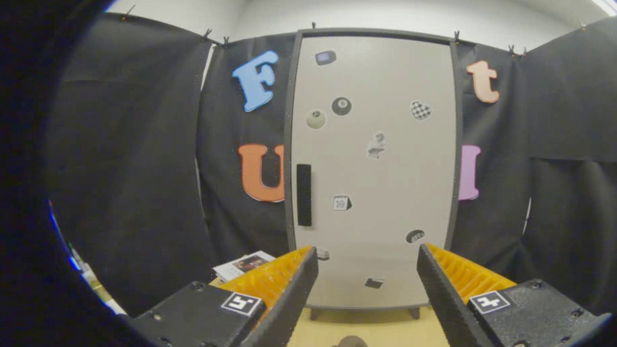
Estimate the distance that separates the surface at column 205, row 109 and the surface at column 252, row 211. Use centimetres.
77.6 centimetres
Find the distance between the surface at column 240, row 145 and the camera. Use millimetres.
1240 millimetres
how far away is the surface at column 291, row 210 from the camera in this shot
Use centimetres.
56.1 centimetres
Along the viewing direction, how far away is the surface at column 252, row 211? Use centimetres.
123.9 centimetres
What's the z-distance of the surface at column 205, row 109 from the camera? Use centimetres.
123.8 centimetres
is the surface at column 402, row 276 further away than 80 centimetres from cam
No
